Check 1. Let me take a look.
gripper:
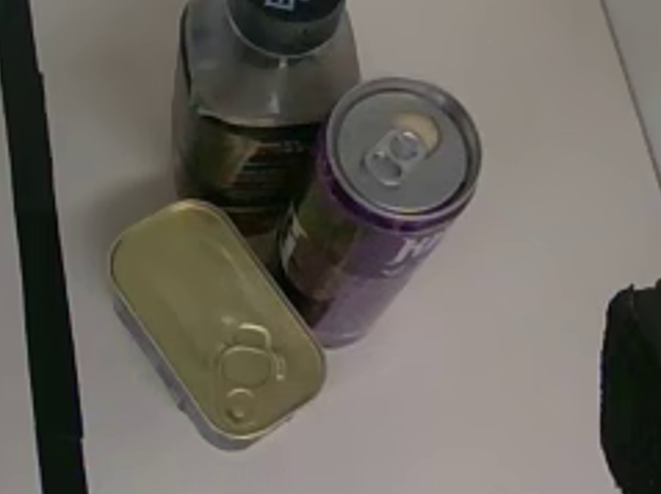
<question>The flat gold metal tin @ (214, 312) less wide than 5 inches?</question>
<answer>yes</answer>
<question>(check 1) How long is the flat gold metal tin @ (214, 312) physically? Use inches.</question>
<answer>4.0 inches</answer>
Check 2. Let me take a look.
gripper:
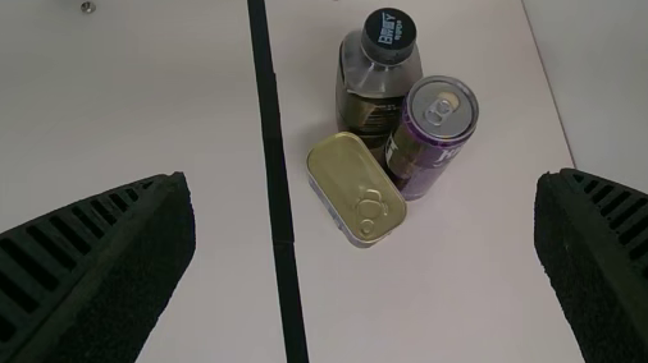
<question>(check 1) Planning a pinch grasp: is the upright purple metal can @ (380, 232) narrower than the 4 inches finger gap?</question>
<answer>yes</answer>
